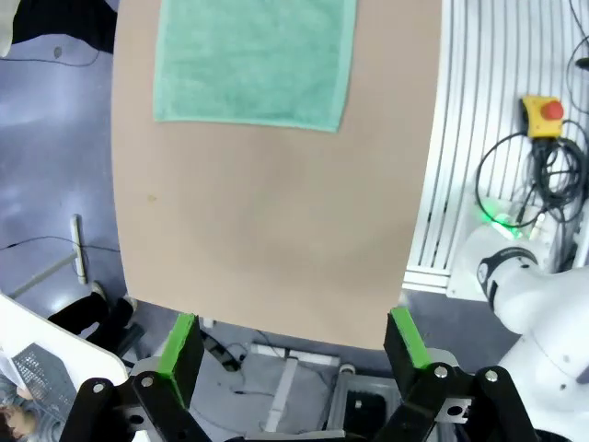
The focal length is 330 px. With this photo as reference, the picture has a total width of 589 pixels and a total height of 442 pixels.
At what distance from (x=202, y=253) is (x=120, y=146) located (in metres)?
0.277

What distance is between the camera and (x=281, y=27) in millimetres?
470

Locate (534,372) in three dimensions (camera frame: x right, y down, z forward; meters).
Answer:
(0.320, 0.193, 0.331)

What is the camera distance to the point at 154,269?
0.683m

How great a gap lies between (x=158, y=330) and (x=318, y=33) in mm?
2044

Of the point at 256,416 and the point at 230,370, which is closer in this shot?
the point at 230,370

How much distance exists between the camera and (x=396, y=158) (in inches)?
19.93

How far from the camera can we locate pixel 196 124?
1.820 feet

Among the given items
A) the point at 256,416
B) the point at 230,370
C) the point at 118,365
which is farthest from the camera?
the point at 256,416

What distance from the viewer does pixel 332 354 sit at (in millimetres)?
1791

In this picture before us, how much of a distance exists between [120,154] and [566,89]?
960mm

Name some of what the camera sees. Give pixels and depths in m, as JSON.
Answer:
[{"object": "towel", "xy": [253, 61], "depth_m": 0.499}]

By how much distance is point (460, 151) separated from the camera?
60.6cm

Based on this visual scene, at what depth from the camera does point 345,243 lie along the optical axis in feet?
1.876

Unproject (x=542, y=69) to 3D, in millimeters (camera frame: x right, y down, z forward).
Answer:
(523, -331, 503)

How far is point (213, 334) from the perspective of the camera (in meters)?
1.912

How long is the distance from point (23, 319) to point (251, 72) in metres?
1.208

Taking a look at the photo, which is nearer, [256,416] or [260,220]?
[260,220]
